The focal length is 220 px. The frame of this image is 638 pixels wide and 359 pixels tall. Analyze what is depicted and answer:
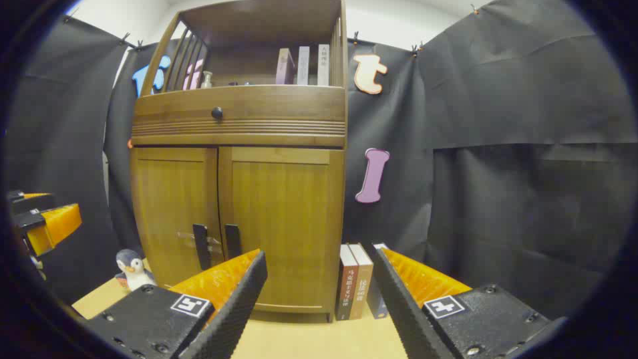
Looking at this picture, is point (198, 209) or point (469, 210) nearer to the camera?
point (198, 209)

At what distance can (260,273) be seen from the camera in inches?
5.29

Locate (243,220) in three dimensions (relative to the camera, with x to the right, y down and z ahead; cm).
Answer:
(-16.7, 10.6, 44.7)

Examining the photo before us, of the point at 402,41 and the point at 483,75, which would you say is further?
the point at 402,41

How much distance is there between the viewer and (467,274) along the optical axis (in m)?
0.672

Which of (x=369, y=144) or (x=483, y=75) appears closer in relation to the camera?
(x=483, y=75)

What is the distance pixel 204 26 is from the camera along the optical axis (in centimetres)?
52.9

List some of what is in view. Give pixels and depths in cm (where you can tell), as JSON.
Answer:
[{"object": "pump bottle", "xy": [206, 79], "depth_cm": 68.6}, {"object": "toy penguin", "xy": [131, 268]}, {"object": "round knob", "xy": [217, 113], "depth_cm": 40.0}]

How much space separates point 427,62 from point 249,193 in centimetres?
123.9

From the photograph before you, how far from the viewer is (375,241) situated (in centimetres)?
107.0

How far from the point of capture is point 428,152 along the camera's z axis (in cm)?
107.9

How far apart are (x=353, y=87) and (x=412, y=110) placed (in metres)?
0.369

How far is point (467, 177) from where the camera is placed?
2.455 feet

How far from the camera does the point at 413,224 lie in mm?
1093

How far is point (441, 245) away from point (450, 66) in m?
1.023

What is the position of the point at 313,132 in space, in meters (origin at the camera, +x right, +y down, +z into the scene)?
(-0.011, -0.113, 0.438)

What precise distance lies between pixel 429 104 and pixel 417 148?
0.974ft

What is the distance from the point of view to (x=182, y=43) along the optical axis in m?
0.490
